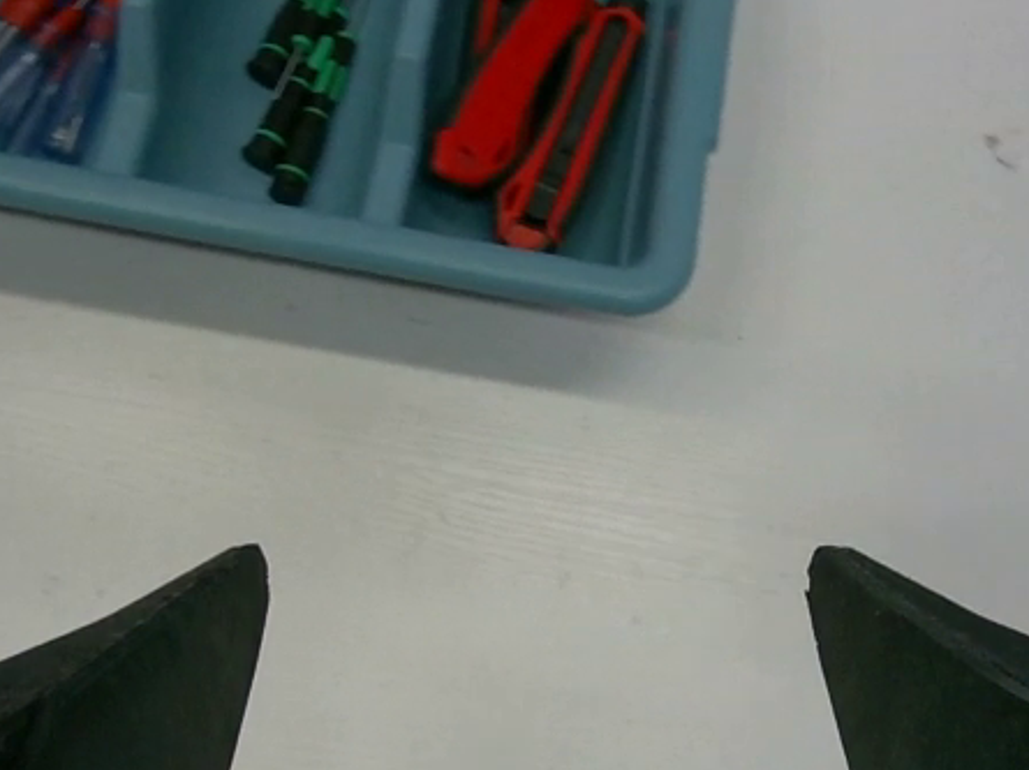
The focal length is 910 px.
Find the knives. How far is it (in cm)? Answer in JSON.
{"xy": [519, 63], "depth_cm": 43.0}
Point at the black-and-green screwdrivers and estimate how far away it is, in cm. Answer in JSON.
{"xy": [308, 56], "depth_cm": 45.7}
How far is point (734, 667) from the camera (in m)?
0.428
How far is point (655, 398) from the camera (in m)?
0.454
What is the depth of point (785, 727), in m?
0.424
